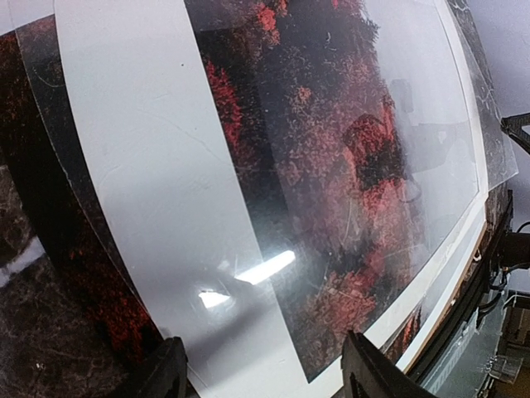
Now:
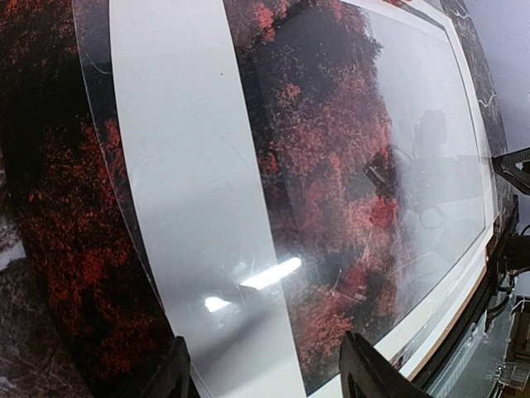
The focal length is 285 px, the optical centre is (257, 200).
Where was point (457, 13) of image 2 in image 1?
[456, 5]
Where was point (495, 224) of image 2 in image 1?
[489, 220]
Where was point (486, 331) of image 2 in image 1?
[477, 328]
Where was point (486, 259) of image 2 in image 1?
[478, 255]
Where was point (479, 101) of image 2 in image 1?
[477, 96]
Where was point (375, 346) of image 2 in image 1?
hidden
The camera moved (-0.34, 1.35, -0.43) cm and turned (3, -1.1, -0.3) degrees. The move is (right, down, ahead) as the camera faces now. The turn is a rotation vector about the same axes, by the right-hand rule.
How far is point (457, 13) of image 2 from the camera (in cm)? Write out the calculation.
Same point in image 1: (456, 5)
Lens distortion: too large to triangulate
Estimated depth ~ 32.1 cm
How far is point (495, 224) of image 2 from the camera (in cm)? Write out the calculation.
Same point in image 1: (489, 220)
Lens distortion: too large to triangulate
Estimated depth ~ 32.5 cm
